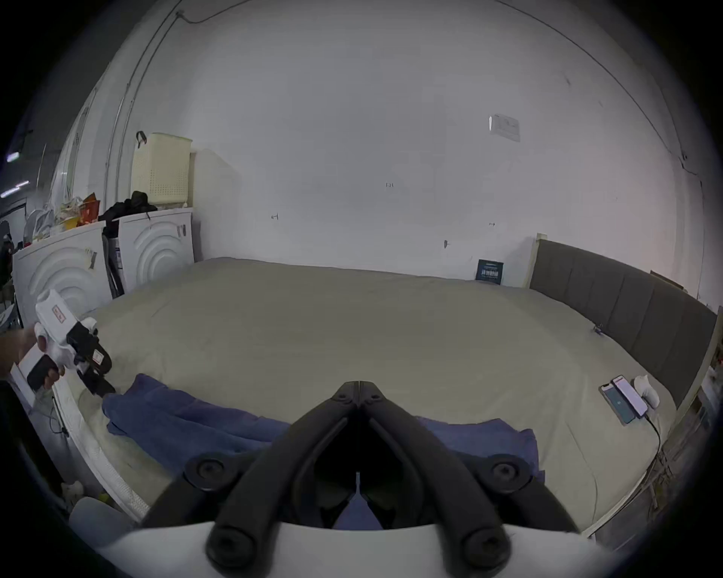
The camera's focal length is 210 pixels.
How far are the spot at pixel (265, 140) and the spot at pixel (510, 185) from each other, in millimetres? 1450 mm
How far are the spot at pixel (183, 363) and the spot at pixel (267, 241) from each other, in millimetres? 985 mm
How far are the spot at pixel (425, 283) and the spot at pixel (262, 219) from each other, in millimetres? 983 mm
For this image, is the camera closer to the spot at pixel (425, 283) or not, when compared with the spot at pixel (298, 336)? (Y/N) N
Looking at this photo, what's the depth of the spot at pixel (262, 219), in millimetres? 1139 mm
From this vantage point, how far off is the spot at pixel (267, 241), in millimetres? 1181 mm
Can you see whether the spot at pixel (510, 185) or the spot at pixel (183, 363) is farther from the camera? The spot at pixel (510, 185)
